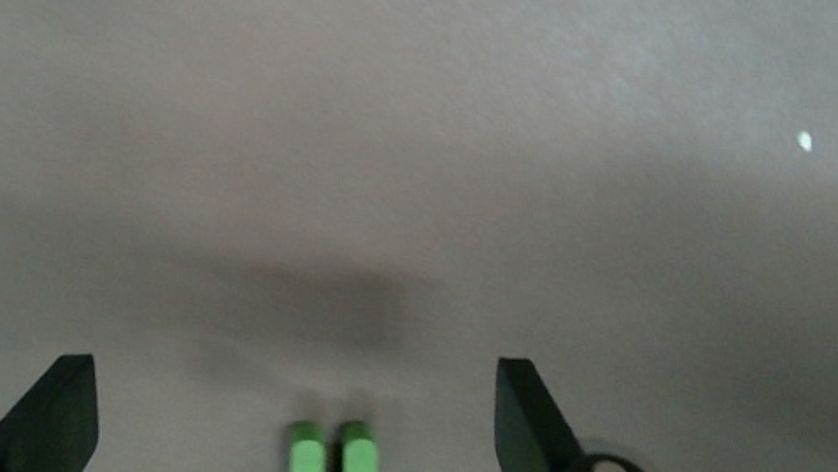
Estimate how far from the lens the small green letter seen at (x=333, y=469) is.
Options: 42.2 inches | 13.2 inches | 23.6 inches | 7.4 inches
7.4 inches
What lateral offset separates the small green letter seen at (x=333, y=469) from the gripper's fingertips (inches)?
Right by 0.4 inches.
To aim the TCP right at the small green letter seen at (x=333, y=469), is that up or down in the image?
Options: up | down
down
